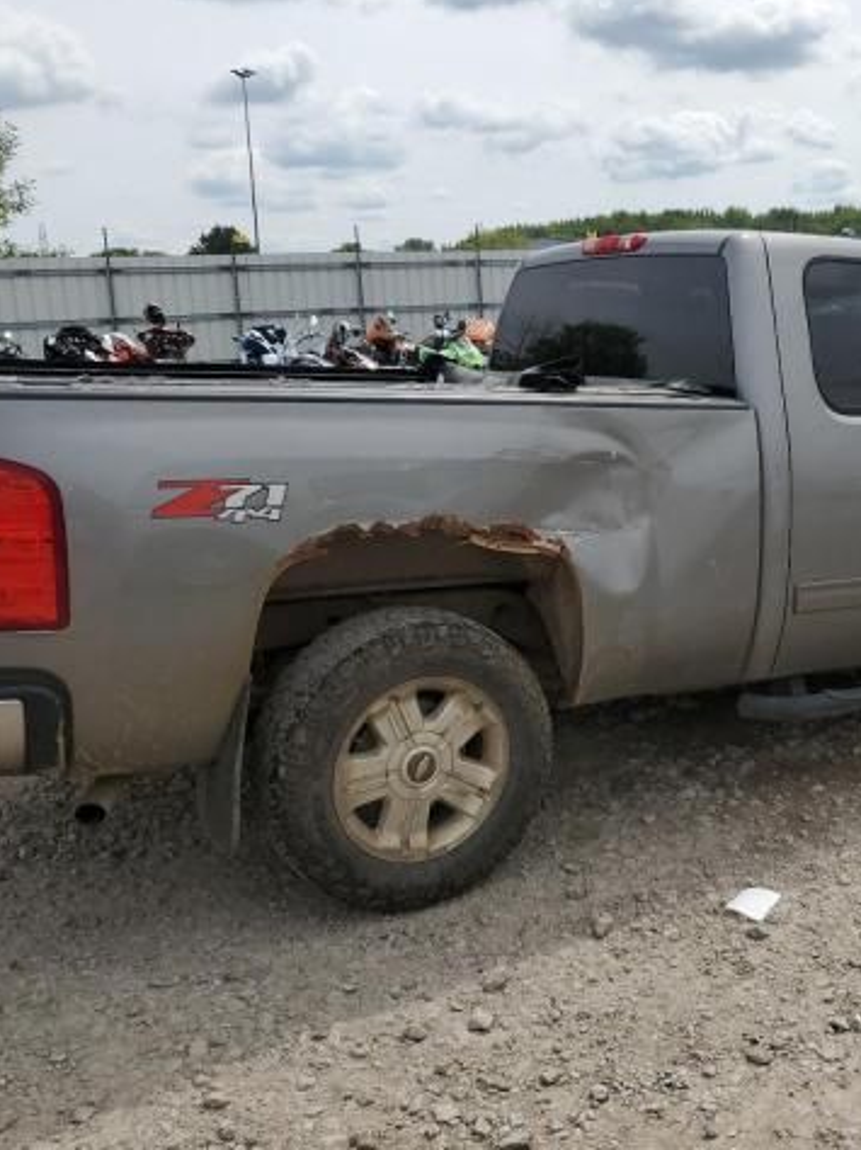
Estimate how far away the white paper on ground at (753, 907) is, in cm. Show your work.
Opposite edges: (725, 905), (778, 905)
Physical span: about 15.0 cm
Span in pixels = 778 - 725 = 53 px
Focal length: about 1310 px
Distance from the camera = focal length * physical span / span in pixels = 1310 * 15.0 / 53 = 370.8 cm
